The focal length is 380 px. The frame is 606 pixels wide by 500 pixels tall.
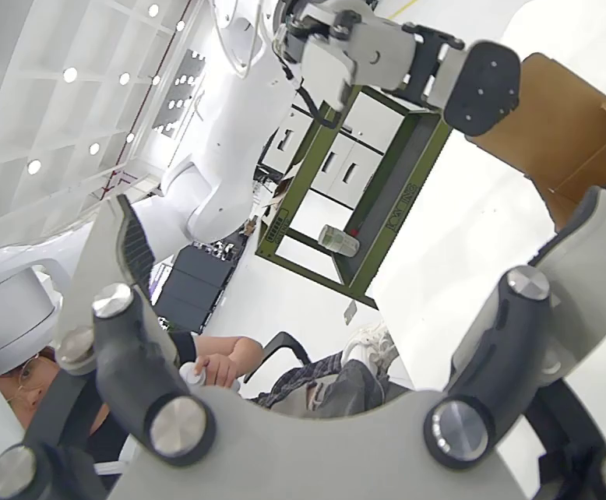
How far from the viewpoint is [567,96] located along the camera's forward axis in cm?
23.7

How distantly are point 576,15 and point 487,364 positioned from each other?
57.8 centimetres

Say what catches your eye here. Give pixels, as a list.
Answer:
- green metal cart (398, 212)

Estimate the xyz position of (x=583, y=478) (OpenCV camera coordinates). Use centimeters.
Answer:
(5.1, 4.3, 6.9)

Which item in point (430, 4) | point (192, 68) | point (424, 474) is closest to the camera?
point (424, 474)

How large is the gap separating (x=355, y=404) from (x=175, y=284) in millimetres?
3933

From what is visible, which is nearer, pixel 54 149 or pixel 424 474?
pixel 424 474

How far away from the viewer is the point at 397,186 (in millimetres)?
1179

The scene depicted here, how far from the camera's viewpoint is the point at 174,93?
5.942 meters

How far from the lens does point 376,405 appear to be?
68.6cm

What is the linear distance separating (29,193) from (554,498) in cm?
629.7

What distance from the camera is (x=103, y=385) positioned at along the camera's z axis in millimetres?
71

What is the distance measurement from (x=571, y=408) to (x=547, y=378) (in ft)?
0.033

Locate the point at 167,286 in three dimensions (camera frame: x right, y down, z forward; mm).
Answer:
(-1475, 365, 4330)

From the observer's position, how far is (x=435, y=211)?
2.025ft

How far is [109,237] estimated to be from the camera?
102 millimetres

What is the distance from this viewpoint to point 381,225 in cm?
118.4

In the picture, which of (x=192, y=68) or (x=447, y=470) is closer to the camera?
(x=447, y=470)
